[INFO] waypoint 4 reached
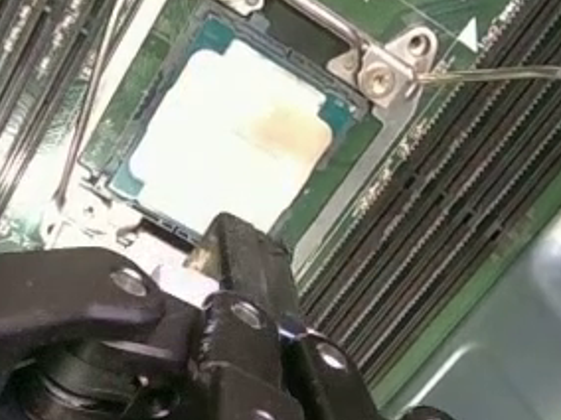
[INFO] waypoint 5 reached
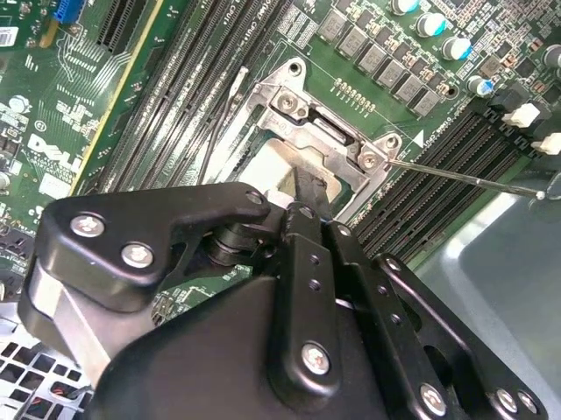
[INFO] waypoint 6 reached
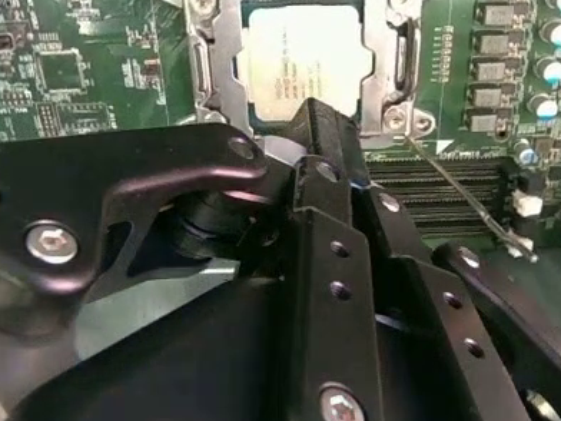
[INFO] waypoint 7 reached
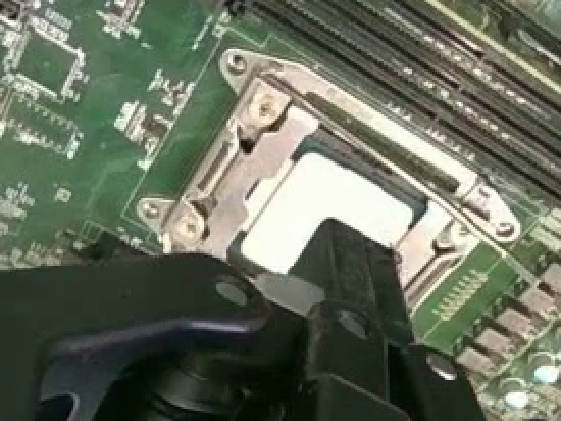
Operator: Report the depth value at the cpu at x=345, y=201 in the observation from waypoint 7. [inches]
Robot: 9.5
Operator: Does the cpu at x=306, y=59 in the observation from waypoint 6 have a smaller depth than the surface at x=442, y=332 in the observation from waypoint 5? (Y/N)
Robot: N.
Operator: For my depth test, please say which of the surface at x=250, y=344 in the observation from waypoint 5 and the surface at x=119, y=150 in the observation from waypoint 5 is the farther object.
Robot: surface at x=119, y=150 in the observation from waypoint 5
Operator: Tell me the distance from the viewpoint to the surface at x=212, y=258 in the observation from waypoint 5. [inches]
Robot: 4.3
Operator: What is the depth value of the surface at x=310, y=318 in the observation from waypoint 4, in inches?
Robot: 9.4
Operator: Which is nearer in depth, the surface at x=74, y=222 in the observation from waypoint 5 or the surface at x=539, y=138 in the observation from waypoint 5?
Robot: surface at x=74, y=222 in the observation from waypoint 5
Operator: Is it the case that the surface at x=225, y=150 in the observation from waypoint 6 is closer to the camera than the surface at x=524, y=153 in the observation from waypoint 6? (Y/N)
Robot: Y.
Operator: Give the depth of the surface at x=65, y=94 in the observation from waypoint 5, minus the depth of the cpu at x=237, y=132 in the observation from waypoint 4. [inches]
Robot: -2.2
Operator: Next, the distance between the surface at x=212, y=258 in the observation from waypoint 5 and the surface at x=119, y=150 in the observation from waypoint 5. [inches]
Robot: 3.5
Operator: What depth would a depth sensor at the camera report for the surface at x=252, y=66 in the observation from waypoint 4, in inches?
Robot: 8.1
